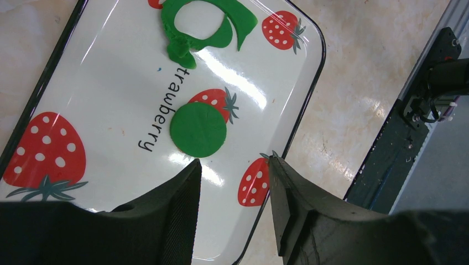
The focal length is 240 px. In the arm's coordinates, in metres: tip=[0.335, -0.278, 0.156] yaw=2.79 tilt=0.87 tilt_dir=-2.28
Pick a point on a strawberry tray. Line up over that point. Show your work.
Strawberry tray: at (92, 153)
Spot straight below the gripper: (193, 141)
Gap right in the picture ≈ -0.100 m
Gap up in the picture ≈ -0.008 m
Picture right, in the arm's axes = (cos(yaw), sin(yaw)) = (cos(2.79), sin(2.79)) = (-0.939, 0.344)
Picture up, in the arm's axes = (-sin(yaw), cos(yaw)) = (-0.344, -0.939)
Move = gap right × picture right + gap up × picture up = -0.100 × (-0.939, 0.344) + (-0.008) × (-0.344, -0.939) = (0.097, -0.027) m
New position = tip + move = (0.335, -0.278) + (0.097, -0.027) = (0.432, -0.305) m
Length of the move = √(0.097² + (-0.027)²) = 0.101 m
Lined up before moving (within 0.02 m)? 0.101 ≥ 0.02, so no
